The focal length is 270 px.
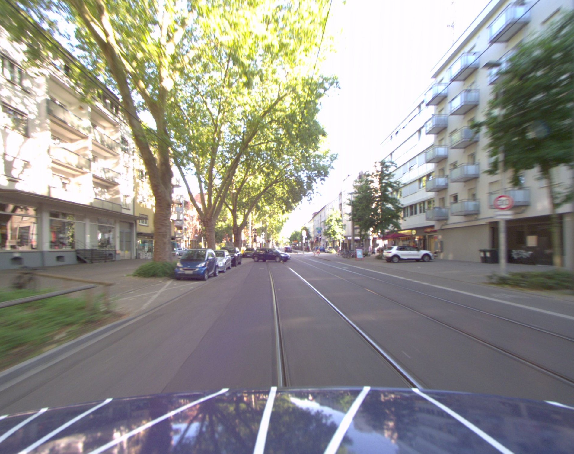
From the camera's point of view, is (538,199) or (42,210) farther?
(42,210)

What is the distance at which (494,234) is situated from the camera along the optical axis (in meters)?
21.0

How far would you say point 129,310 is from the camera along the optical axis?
712cm

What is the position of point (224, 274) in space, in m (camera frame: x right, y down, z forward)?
(-3.84, 2.94, 16.31)

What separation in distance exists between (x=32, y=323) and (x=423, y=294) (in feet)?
34.1

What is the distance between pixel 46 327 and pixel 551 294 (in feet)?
45.3

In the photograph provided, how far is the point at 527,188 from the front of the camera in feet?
58.2

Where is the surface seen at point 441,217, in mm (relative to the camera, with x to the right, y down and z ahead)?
(13750, -730, 25558)

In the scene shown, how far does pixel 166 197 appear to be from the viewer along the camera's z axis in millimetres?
13728

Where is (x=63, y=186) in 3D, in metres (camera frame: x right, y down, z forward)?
(-18.51, -3.27, 22.15)

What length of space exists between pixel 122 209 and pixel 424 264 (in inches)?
1155

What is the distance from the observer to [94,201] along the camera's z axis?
23361 millimetres

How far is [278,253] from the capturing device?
2730 centimetres

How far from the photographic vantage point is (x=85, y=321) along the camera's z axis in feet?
18.0

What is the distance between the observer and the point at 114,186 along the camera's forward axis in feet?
89.7

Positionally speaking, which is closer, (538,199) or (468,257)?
(538,199)

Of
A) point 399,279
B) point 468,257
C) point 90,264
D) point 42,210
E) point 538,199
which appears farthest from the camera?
point 468,257

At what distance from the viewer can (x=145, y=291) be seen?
10075 mm

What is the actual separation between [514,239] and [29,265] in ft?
112

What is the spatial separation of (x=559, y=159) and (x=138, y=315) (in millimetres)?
14304

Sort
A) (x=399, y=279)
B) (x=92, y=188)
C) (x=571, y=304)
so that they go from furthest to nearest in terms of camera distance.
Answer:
(x=92, y=188) → (x=399, y=279) → (x=571, y=304)

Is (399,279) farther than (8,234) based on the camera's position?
No

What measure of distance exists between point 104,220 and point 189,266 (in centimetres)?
2045
